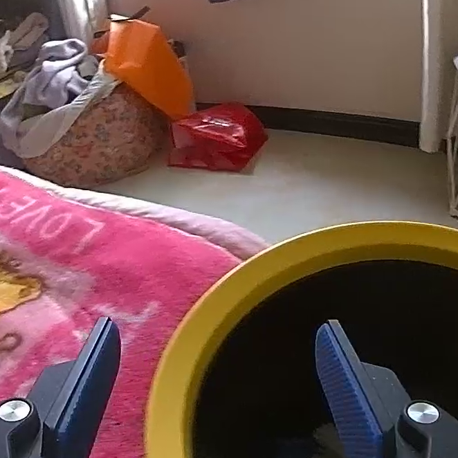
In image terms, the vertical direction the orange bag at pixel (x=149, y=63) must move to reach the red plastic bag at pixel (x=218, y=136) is down.
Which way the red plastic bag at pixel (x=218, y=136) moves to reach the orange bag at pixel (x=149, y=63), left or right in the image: left.
